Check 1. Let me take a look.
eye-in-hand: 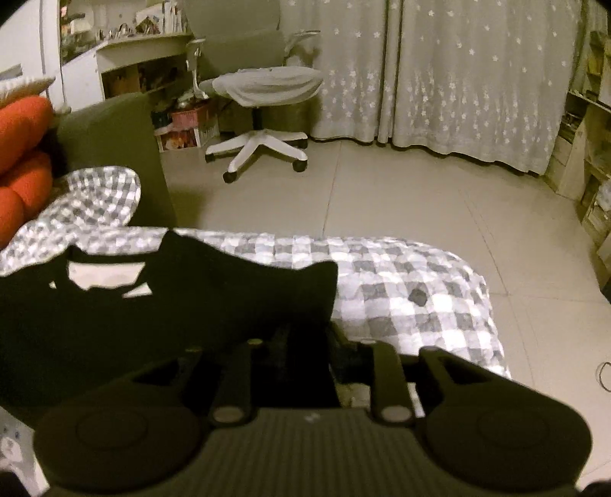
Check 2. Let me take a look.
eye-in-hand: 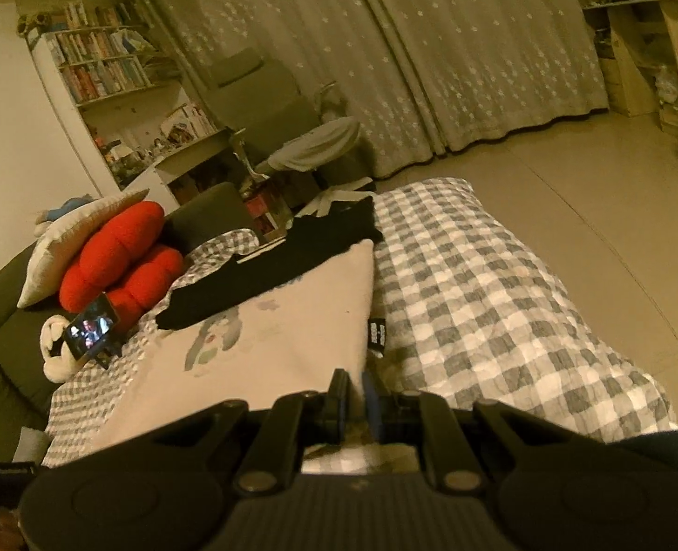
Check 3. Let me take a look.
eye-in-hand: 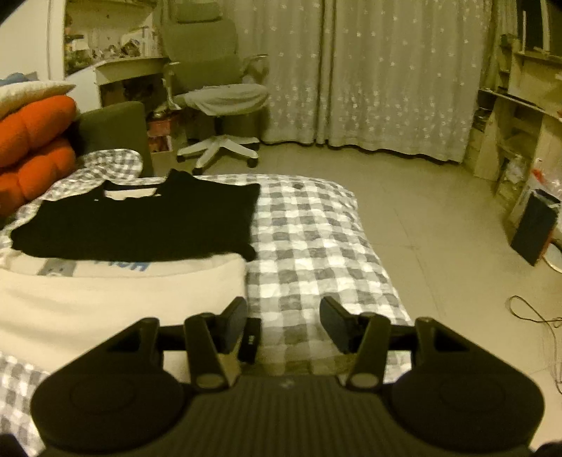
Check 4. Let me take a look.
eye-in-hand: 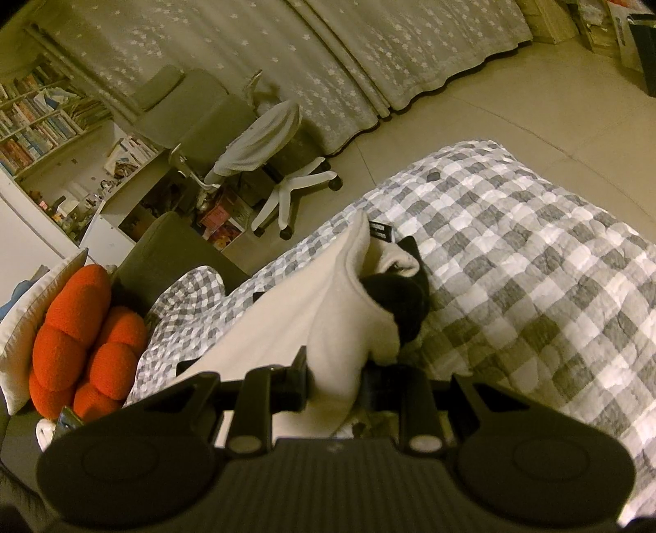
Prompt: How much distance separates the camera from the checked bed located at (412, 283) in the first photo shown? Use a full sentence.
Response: From the lens, the checked bed located at (412, 283) in the first photo shown is about 8.6 inches away.

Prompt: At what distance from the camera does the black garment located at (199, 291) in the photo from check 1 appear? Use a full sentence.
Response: The camera is separated from the black garment located at (199, 291) in the photo from check 1 by 7.7 inches.

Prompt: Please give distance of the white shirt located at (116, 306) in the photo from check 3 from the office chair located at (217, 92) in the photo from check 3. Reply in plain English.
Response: Straight-line distance, the white shirt located at (116, 306) in the photo from check 3 to the office chair located at (217, 92) in the photo from check 3: 51.8 inches.

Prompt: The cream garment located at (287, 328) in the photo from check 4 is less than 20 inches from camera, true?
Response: yep

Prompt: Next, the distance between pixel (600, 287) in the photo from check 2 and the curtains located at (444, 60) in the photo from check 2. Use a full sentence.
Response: A string stretched from pixel (600, 287) in the photo from check 2 to the curtains located at (444, 60) in the photo from check 2 would measure 61.1 inches.

